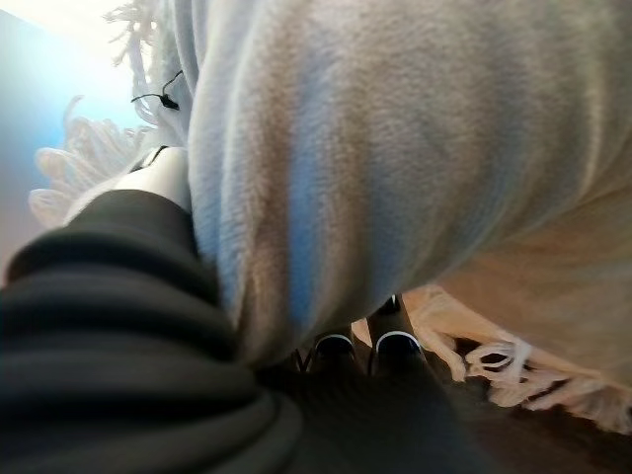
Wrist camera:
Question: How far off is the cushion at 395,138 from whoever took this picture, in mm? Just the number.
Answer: 61

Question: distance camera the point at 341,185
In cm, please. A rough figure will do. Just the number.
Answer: 6

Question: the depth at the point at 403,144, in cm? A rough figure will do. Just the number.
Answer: 6

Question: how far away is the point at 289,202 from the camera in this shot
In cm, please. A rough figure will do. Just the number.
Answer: 6

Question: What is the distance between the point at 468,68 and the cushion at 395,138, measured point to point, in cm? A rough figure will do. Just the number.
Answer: 2

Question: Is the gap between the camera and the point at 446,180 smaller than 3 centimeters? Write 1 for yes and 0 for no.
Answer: 0

